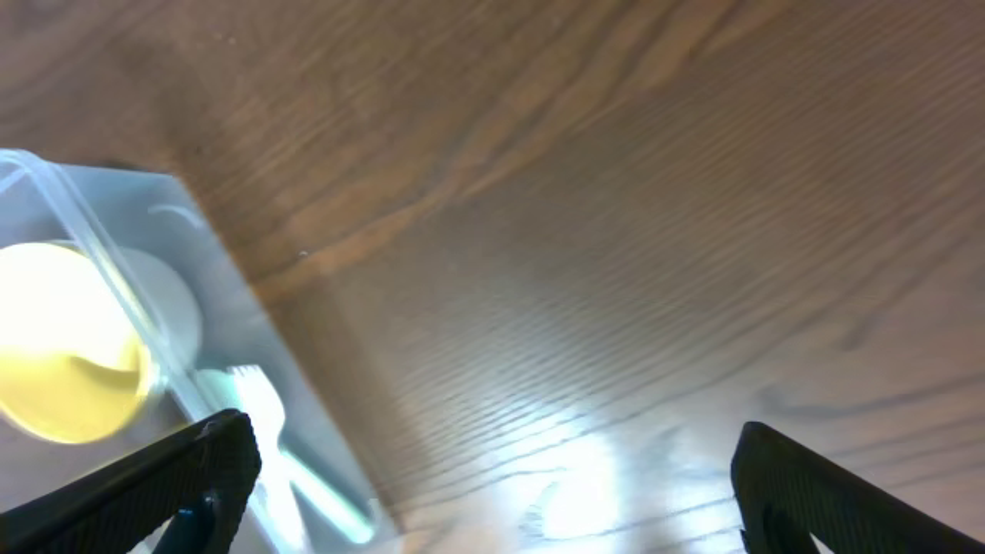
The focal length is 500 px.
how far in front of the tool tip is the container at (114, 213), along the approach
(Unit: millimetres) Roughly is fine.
204 millimetres.
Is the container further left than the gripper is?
Yes.
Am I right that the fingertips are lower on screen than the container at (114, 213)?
Yes.
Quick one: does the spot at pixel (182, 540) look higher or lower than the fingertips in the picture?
Lower.
